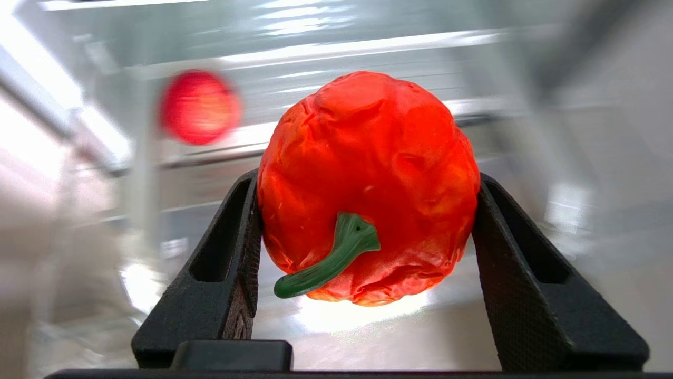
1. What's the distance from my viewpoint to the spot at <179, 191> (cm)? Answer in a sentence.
The estimated depth of the spot at <179, 191> from the camera is 44.9 cm.
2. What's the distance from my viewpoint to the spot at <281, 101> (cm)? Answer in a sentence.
The estimated depth of the spot at <281, 101> from the camera is 44.8 cm.
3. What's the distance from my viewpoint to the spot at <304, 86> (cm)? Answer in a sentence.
The estimated depth of the spot at <304, 86> from the camera is 45.4 cm.
